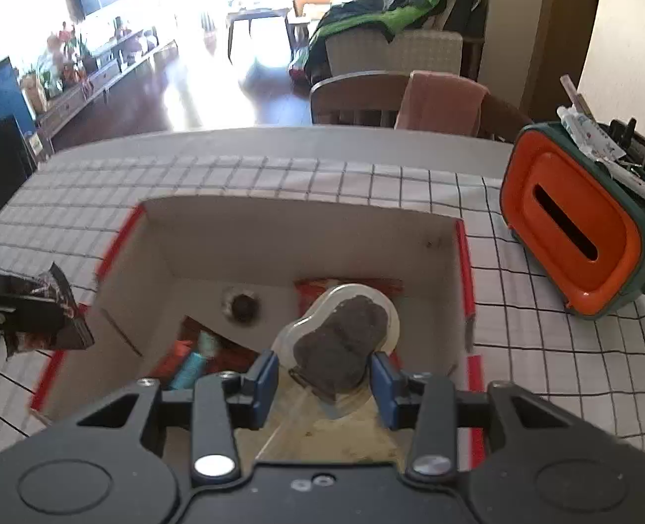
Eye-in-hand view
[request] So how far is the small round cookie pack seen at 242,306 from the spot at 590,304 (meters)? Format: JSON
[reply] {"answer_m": 0.331}
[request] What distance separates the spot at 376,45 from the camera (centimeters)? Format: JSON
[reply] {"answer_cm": 156.1}
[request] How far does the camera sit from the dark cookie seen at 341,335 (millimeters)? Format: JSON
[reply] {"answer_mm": 144}
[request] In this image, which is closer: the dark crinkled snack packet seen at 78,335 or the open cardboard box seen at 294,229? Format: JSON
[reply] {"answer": "dark crinkled snack packet"}
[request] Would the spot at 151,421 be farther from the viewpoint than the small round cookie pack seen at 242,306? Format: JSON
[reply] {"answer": false}
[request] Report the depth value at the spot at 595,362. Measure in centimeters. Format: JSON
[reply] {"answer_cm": 28.2}
